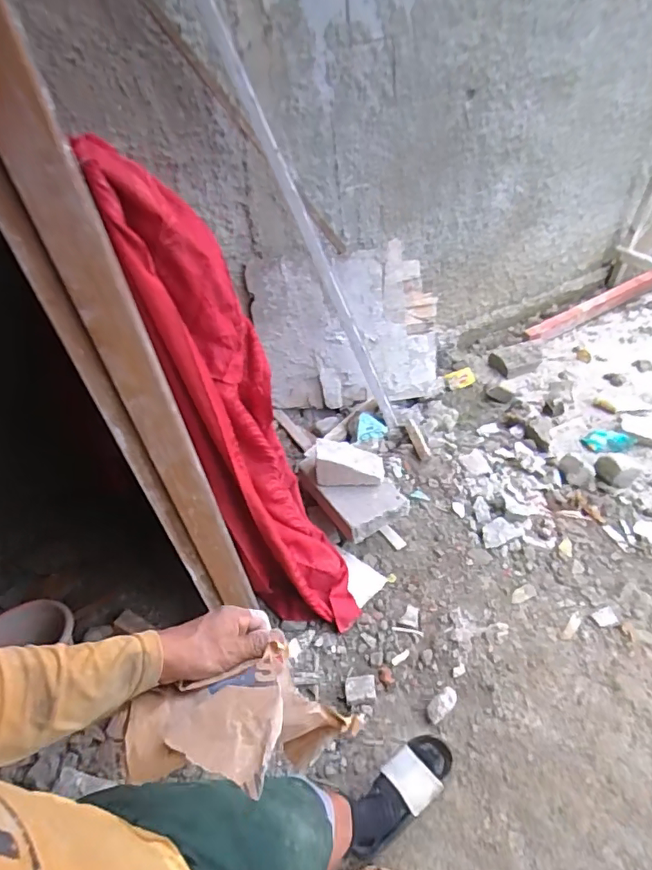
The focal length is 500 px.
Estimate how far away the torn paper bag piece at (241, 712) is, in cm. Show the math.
Endpoints: (129, 781), (330, 707)
Real span: about 19.2 cm
Apparent span = sqrt((330 - 129)^2 + (781 - 707)^2) = 214 px
Depth = focal length * real span / apparent span = 500 * 19.2 / 214 = 44.9 cm
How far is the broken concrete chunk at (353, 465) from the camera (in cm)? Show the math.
Endpoints: (314, 463), (383, 463)
Real span: about 20.7 cm
Apparent span = 383 - 314 = 69 px
Depth = focal length * real span / apparent span = 500 * 20.7 / 69 = 150.0 cm
